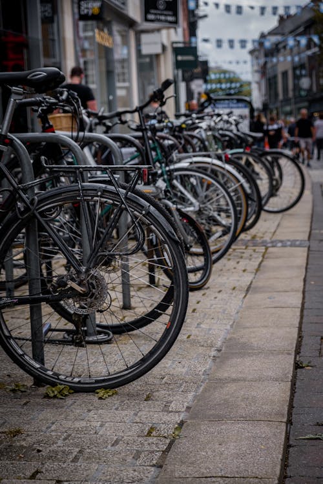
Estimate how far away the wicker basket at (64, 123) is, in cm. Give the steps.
Endpoints: (50, 122), (77, 122)
Real size ~ 19.9 cm
Size in pixels = 77 - 50 = 27 px
Focal length ~ 800 px
Depth = focal length * real size / size in pixels = 800 * 19.9 / 27 = 589.6 cm
